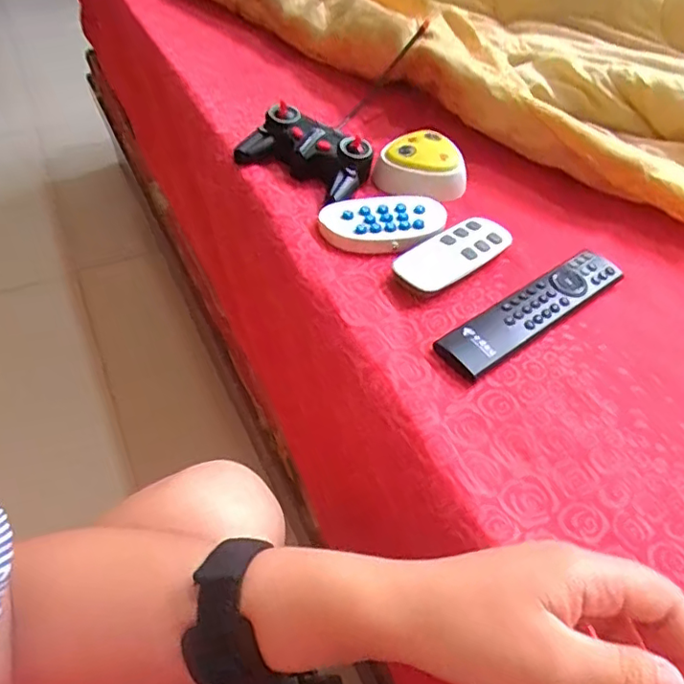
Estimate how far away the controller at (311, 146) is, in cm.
56.0
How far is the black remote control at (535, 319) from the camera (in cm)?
44.8
